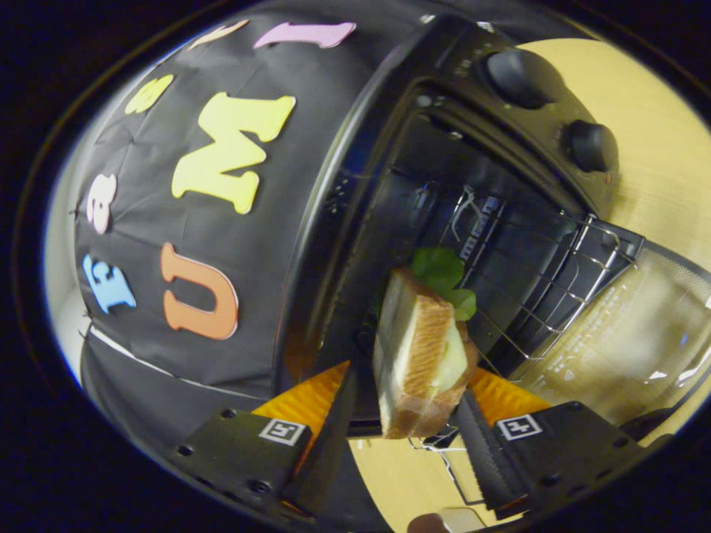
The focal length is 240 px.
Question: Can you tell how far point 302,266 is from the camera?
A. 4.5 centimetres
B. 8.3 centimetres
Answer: B.

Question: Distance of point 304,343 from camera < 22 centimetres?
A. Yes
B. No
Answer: A.

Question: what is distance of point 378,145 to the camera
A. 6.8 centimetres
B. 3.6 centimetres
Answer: A.

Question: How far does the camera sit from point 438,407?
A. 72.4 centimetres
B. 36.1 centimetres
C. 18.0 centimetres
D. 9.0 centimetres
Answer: D.

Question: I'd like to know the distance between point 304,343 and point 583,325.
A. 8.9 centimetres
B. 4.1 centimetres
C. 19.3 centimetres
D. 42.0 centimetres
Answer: C.

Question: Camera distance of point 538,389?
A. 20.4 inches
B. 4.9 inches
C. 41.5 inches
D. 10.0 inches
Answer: B.

